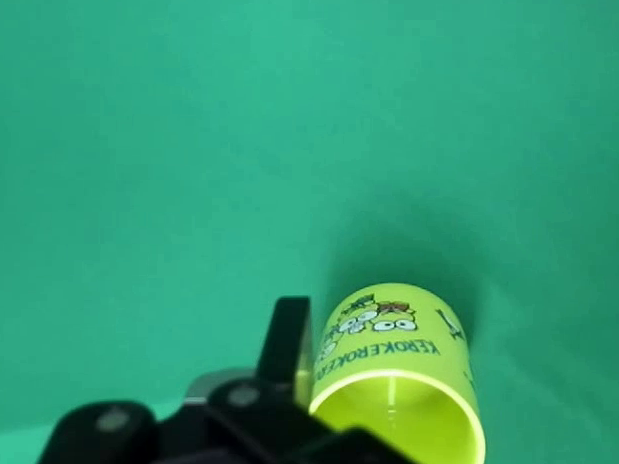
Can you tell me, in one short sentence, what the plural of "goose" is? The plural of "goose" is "geese".
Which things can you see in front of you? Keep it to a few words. A cup, a green surface, my black gripper
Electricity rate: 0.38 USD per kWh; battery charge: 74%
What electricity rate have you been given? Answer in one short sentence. The electricity rate is 0.38 USD per kWh.
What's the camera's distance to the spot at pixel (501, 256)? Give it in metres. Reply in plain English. Maybe 0.391 m.
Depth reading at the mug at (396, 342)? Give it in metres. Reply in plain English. 0.341 m or so.
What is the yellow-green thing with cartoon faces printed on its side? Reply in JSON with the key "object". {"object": "cup"}
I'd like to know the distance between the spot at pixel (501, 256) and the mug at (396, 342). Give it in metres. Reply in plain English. It comes to 0.089 m.
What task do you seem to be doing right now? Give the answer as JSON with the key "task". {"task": "grasping or moving a cup"}
